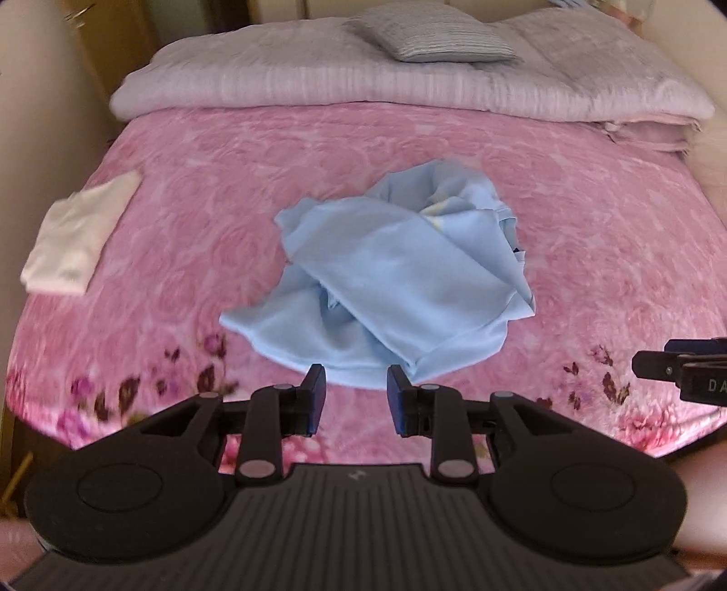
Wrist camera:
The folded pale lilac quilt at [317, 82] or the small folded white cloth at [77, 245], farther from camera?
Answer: the folded pale lilac quilt
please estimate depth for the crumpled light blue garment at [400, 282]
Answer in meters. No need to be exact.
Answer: 0.46 m
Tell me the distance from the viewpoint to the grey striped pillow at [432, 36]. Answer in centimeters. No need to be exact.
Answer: 67 cm
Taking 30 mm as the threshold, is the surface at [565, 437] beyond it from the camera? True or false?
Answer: true
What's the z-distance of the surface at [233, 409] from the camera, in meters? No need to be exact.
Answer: 0.09 m
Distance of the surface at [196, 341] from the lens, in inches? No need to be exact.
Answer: 18 in
